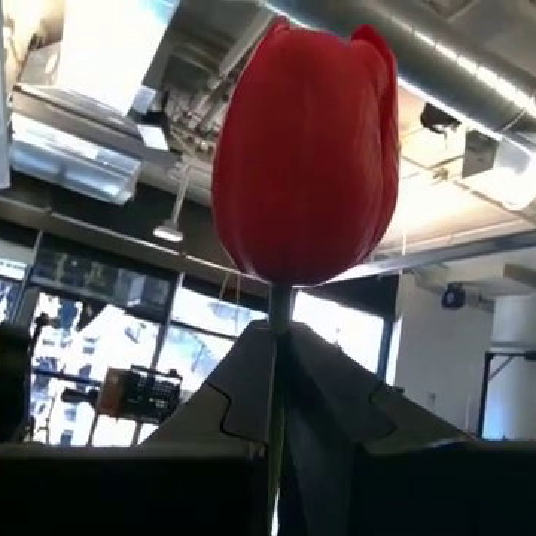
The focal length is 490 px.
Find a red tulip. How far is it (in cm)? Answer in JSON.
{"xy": [307, 149], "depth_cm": 9.1}
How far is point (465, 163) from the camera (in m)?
2.769
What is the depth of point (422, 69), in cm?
198.7
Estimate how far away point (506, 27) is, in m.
2.149
